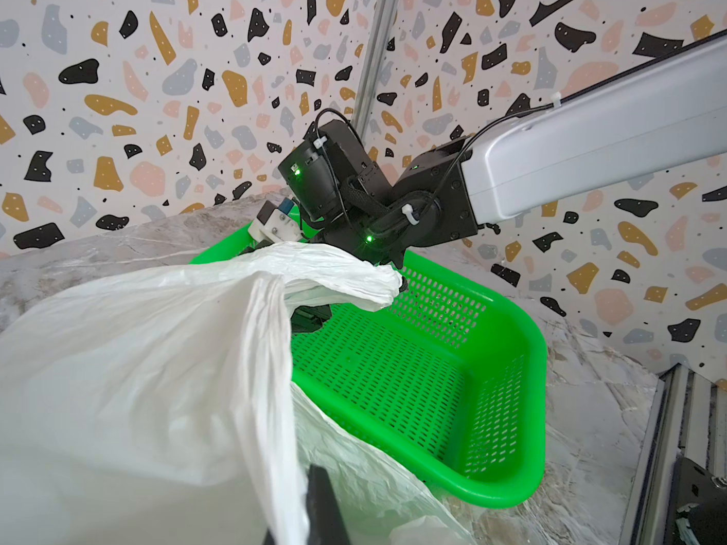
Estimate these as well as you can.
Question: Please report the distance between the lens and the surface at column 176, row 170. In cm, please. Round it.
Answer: 55

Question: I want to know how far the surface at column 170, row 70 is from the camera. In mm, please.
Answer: 479

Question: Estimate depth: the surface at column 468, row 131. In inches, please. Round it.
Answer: 28

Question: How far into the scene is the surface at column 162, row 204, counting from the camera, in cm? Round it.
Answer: 56

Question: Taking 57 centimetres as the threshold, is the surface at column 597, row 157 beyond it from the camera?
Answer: no

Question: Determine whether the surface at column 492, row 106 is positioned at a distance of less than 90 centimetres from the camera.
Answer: yes

